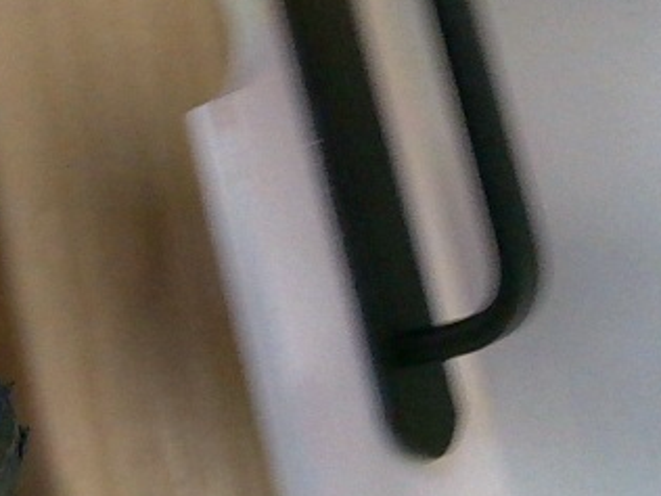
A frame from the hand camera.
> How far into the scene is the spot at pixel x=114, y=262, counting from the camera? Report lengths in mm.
303 mm or so.
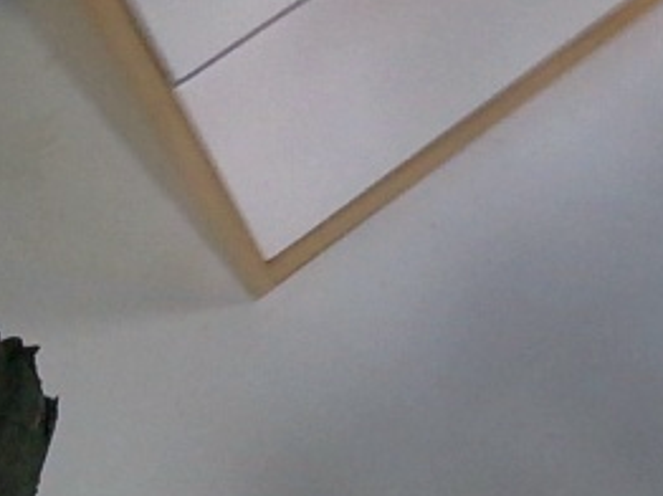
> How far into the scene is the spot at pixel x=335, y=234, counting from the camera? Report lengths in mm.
401 mm or so.
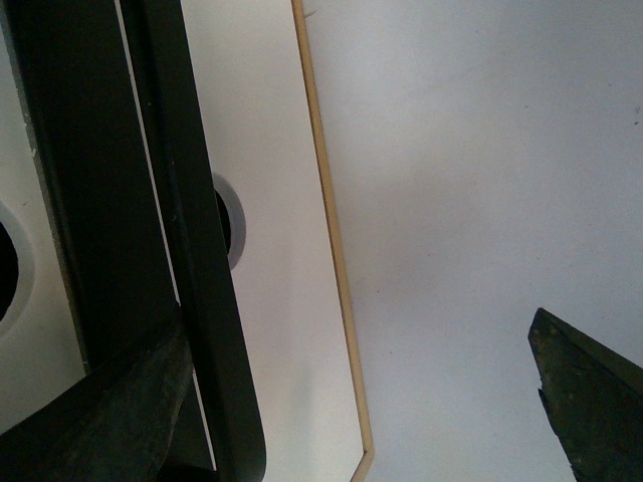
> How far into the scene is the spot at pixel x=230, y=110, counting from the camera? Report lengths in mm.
166 mm or so.
